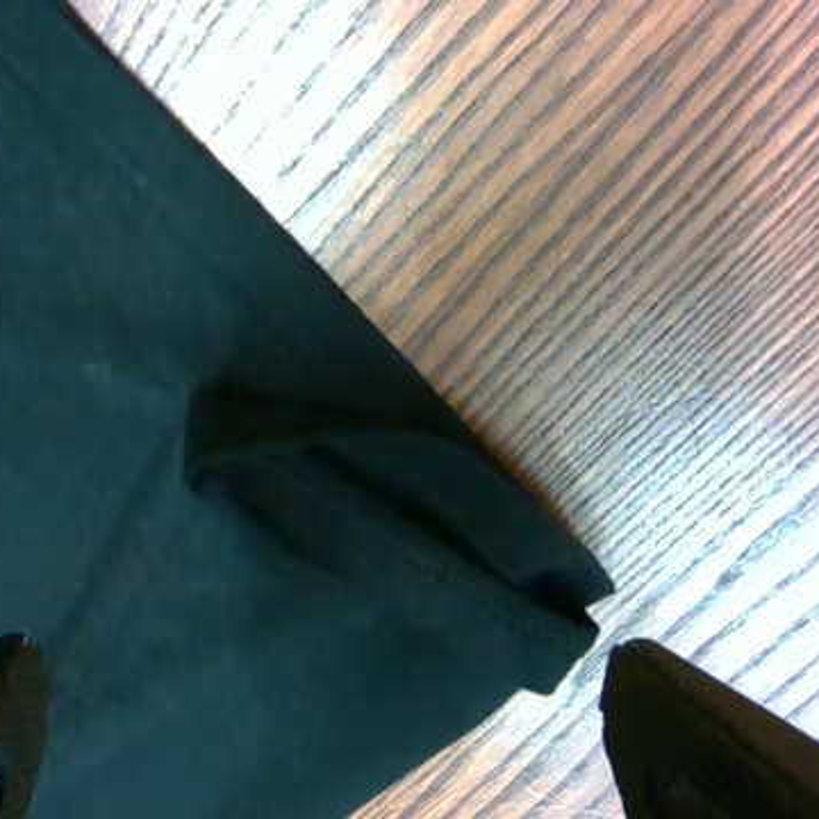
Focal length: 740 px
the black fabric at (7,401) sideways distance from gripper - Left 3.3 inches
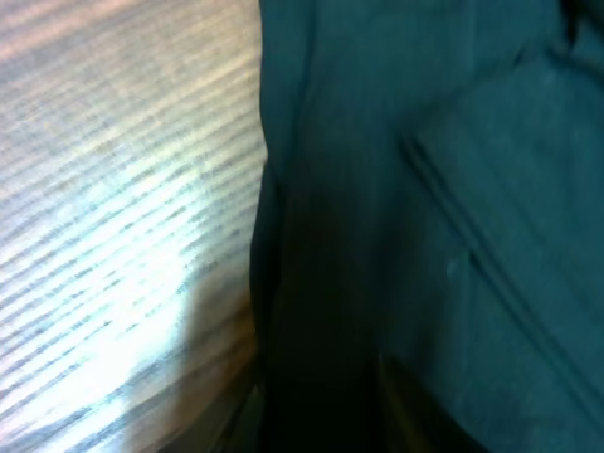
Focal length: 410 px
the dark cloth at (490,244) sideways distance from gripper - Right 1.9 inches
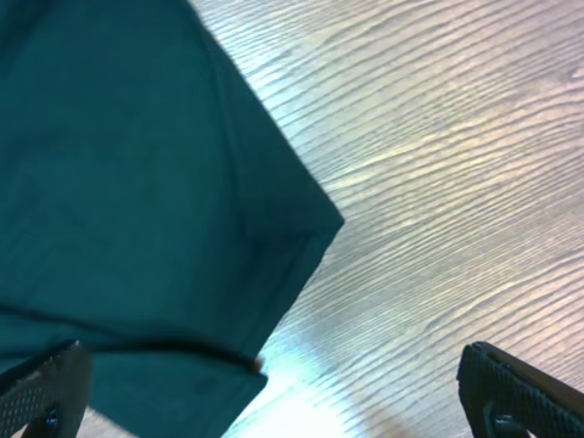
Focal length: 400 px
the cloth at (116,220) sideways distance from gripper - Left 5.6 inches
